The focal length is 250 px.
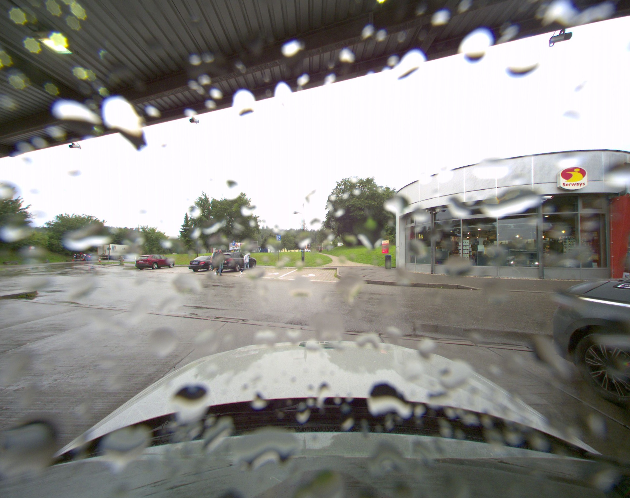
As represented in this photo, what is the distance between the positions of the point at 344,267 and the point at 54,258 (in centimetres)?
6413

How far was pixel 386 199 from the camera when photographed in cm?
4190

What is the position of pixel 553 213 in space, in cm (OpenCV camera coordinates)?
(1054, -156, 1077)

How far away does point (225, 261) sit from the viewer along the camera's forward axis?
56.8 feet

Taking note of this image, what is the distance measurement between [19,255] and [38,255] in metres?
4.03

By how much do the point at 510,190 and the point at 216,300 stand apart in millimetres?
13089

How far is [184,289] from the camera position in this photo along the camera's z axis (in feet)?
33.9

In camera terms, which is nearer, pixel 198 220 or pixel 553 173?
pixel 553 173

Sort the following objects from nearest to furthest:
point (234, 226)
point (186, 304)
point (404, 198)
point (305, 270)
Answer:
point (186, 304)
point (404, 198)
point (305, 270)
point (234, 226)

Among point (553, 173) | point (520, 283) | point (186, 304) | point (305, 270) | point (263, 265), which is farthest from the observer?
point (263, 265)

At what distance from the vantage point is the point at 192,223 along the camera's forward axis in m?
52.7

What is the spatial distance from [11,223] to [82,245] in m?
18.3

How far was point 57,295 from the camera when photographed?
9.29 metres

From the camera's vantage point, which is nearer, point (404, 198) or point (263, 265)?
point (404, 198)

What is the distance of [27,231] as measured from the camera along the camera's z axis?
43.2 m

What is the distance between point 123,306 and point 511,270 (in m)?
15.2

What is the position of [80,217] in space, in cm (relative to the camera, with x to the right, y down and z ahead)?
(-5620, -753, 5897)

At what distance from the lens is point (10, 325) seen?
206 inches

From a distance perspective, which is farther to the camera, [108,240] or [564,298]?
[108,240]

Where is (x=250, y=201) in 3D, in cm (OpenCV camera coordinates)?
(-1462, -1064, 5601)

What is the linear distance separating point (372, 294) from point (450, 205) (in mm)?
8094

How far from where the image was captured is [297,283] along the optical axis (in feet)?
37.9

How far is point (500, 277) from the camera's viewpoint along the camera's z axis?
37.2 ft
